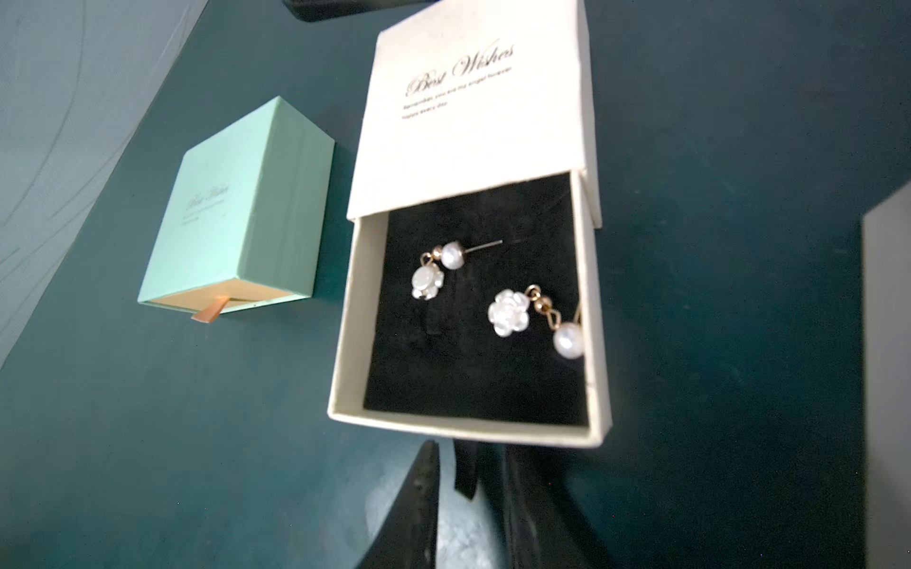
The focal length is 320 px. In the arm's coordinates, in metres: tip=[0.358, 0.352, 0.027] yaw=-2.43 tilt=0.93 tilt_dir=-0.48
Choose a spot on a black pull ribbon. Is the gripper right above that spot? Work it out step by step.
Black pull ribbon: pixel (465, 473)
Spot straight below the gripper: (477, 458)
Error right in the picture: about -0.005 m
Error up in the picture: about -0.004 m
Picture right, in the arm's axes = (cos(yaw), sin(yaw)) = (cos(-2.43), sin(-2.43)) = (-0.757, -0.653)
Picture up, in the arm's axes = (-sin(yaw), cos(yaw)) = (0.653, -0.757)
Move = error right * picture right + error up * picture up = -0.005 * (-0.757, -0.653) + (-0.004) * (0.653, -0.757) = (0.001, 0.006) m
Goal = tip + move = (0.358, 0.352) + (0.001, 0.006) = (0.359, 0.358) m
Distance to move = sqrt(0.001^2 + 0.006^2) = 0.006 m
Lined up (within 0.02 m)? 0.006 < 0.02, so yes
